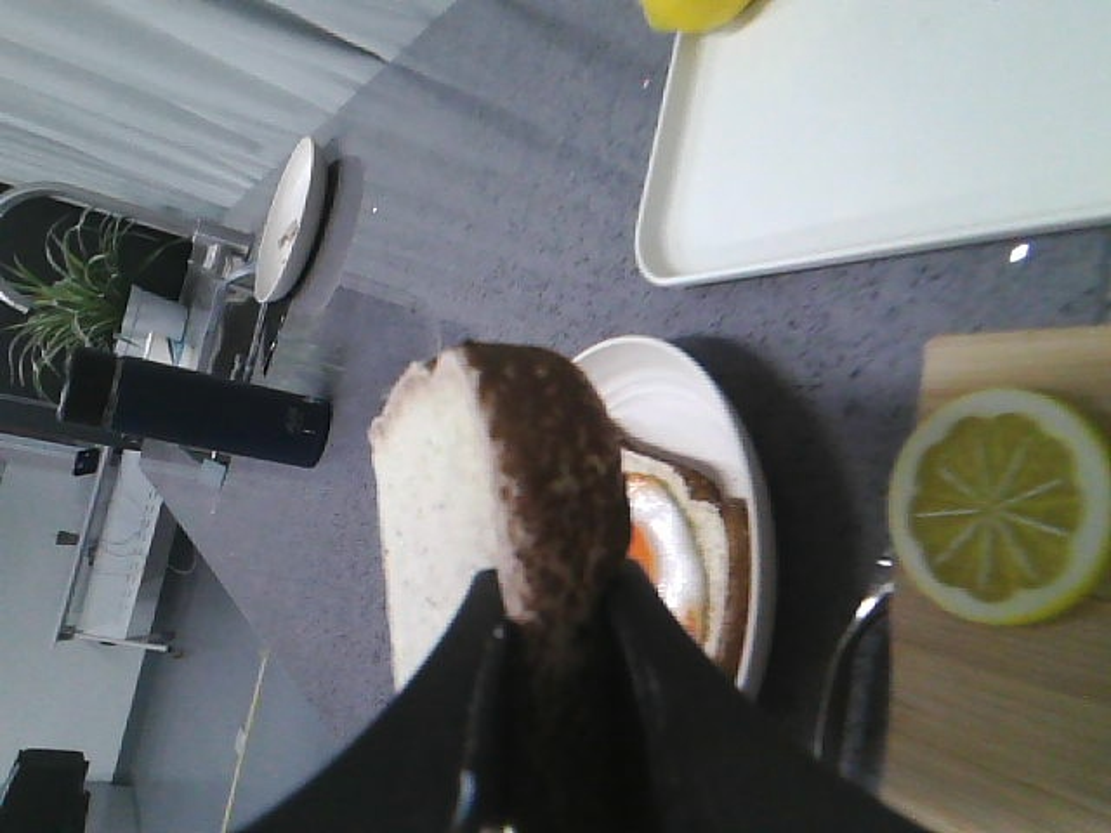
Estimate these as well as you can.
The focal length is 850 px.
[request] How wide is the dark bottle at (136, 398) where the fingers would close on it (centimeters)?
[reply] About 6.6 cm, judging by the image.
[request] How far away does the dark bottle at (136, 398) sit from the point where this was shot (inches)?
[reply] Its depth is about 29.6 in.
